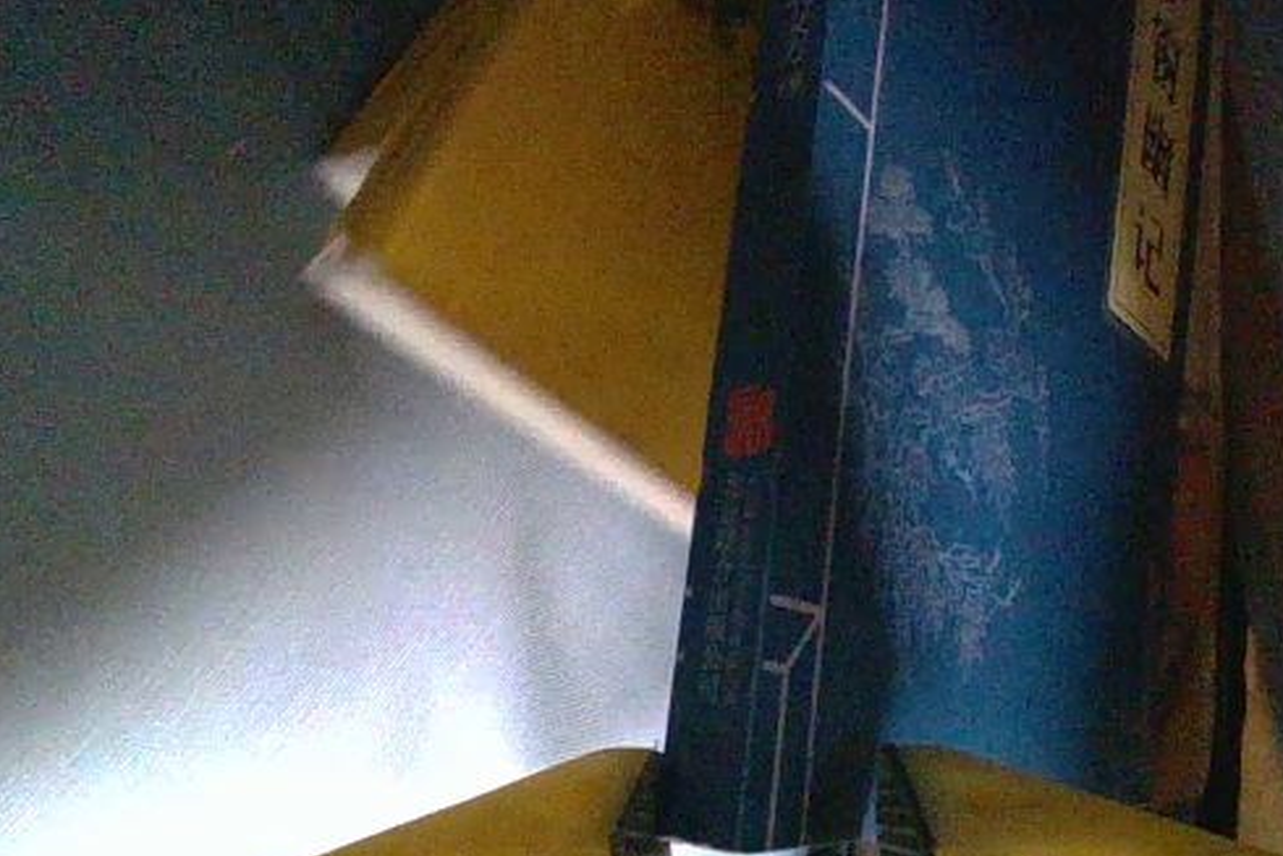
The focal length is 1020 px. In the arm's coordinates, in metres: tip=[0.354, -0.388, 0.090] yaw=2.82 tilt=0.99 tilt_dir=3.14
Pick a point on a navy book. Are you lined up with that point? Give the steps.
Navy book: pixel (959, 312)
Going straight down, the gripper lands at: (777, 791)
Gap right in the image ~ 0.037 m
Gap up in the image ~ 0.042 m
Image right, in the arm's axes = (cos(yaw), sin(yaw)) = (cos(2.82), sin(2.82)) = (-0.949, 0.316)
Image up, in the arm's axes = (-sin(yaw), cos(yaw)) = (-0.316, -0.949)
Move = gap right * image right + gap up * image up = 0.037 * (-0.949, 0.316) + 0.042 * (-0.316, -0.949) = (-0.048, -0.028) m
Target = tip + move = (0.354, -0.388) + (-0.048, -0.028) = (0.306, -0.416) m
Length of the move = sqrt((-0.048)**2 + (-0.028)**2) = 0.056 m
Lined up (within 0.02 m)? 0.056 >= 0.02, so no
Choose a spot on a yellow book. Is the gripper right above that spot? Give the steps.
Yellow book: pixel (579, 234)
Going straight down, the gripper lands at: (777, 791)
Gap right in the image ~ 0.007 m (measured parallel to the ground, though from here the point appears left of the landing spot)
Gap up in the image ~ 0.051 m
Image right, in the arm's axes = (cos(yaw), sin(yaw)) = (cos(2.82), sin(2.82)) = (-0.949, 0.316)
Image up, in the arm's axes = (-sin(yaw), cos(yaw)) = (-0.316, -0.949)
Move = gap right * image right + gap up * image up = 0.007 * (-0.949, 0.316) + 0.051 * (-0.316, -0.949) = (-0.023, -0.046) m
Target = tip + move = (0.354, -0.388) + (-0.023, -0.046) = (0.331, -0.434) m
Length of the move = sqrt((-0.023)**2 + (-0.046)**2) = 0.051 m
Lined up (within 0.02 m)? 0.051 >= 0.02, so no
